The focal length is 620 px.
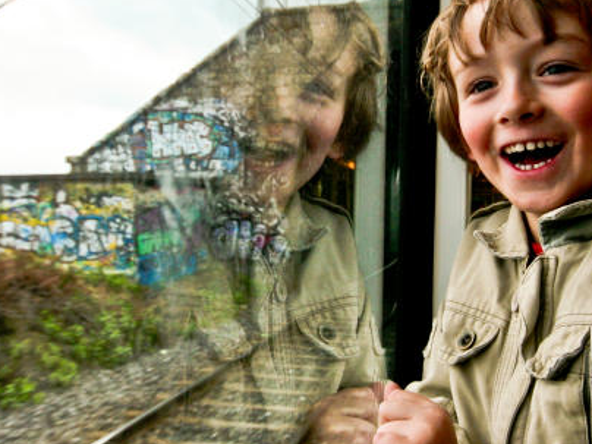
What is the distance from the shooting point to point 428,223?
1.61 meters

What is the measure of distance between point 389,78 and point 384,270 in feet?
1.48

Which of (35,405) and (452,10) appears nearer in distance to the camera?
(35,405)

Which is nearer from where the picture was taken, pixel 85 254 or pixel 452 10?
pixel 85 254

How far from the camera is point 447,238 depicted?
159 cm

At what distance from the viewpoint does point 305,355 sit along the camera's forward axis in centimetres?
103

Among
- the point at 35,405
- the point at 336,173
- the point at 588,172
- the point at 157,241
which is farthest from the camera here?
the point at 336,173

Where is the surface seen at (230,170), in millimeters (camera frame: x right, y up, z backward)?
(-71, 60, -715)

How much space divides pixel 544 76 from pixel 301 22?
1.22 feet

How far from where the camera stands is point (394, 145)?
150cm

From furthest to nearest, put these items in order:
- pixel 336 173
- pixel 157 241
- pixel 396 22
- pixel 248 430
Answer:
pixel 396 22 > pixel 336 173 > pixel 248 430 > pixel 157 241

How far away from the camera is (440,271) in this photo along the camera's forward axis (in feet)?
5.30

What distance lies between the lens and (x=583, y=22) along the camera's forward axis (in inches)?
27.2

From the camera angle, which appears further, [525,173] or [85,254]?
[525,173]

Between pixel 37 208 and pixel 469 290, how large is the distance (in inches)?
23.0

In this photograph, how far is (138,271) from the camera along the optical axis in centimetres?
55

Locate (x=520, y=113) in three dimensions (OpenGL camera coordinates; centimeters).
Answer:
(27, 13, -71)

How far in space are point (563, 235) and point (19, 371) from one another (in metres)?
0.57

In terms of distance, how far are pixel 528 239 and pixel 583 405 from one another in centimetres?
25

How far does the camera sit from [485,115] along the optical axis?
0.75 meters

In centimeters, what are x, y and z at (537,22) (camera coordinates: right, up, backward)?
(29, 24, -70)

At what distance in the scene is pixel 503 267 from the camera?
2.69 feet

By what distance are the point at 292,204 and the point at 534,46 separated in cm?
39
